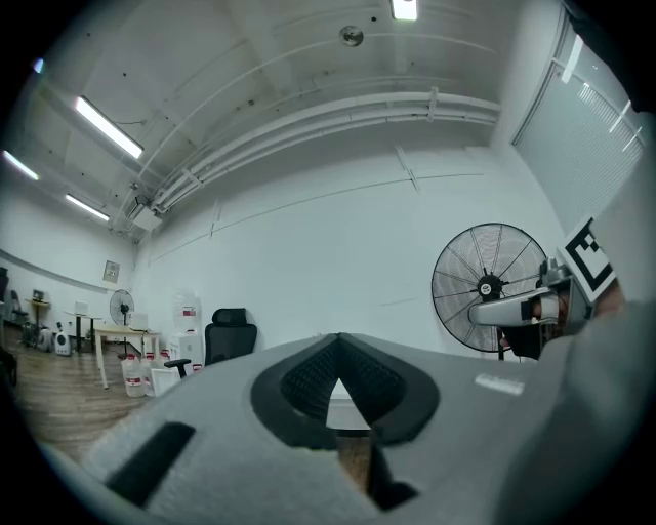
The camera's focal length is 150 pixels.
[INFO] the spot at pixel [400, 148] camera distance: 1.45 metres
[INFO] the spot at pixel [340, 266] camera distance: 1.24 metres
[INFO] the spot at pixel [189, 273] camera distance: 1.70 metres
